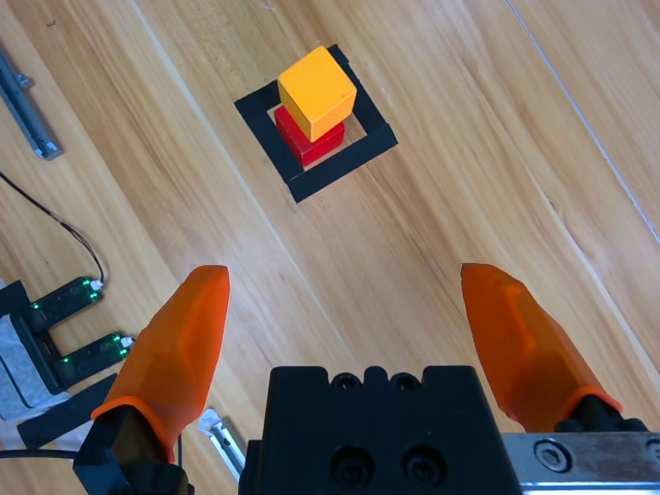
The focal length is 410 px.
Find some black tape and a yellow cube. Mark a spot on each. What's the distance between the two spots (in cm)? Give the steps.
Black tape: at (303, 183), depth ≈ 34.5 cm
Yellow cube: at (317, 93), depth ≈ 26.7 cm
Difference across the image ≈ 4.7 cm
Depth difference = 34.5 − 26.7 = 7.8 cm
Distance = √(difference across the image² + depth difference²) = √(4.7² + 7.8²) = 9.1 cm
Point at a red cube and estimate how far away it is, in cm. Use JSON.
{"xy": [307, 152], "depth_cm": 31.4}
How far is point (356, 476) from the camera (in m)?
0.07
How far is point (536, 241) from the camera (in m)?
0.35
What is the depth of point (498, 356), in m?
0.12
